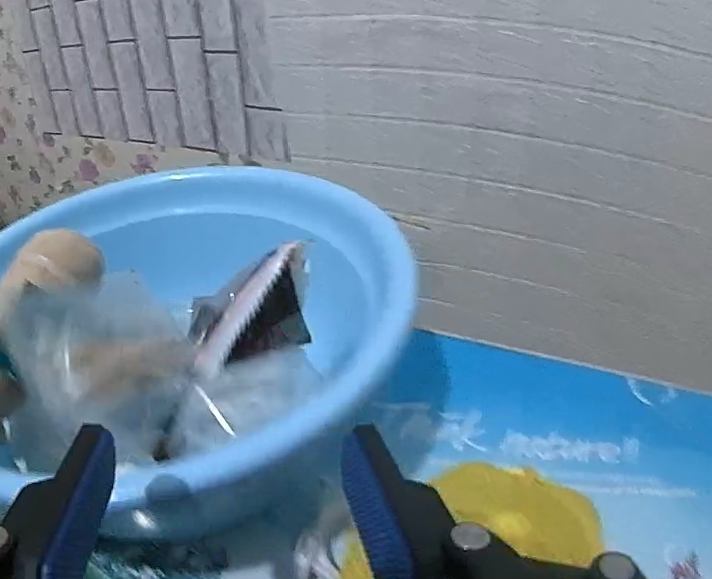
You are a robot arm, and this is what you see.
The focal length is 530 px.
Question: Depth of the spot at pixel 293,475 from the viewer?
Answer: 21.8 centimetres

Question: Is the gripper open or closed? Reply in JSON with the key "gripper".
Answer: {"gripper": "open"}

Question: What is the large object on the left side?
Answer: A light blue plastic basin

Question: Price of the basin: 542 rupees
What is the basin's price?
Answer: The basin's price is 542 rupees.

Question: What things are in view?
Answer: In view are a blue basin holding clear plastic and a dark packet, a yellow patch on a blue surface, a grey panelled wall, and two gripper fingers.

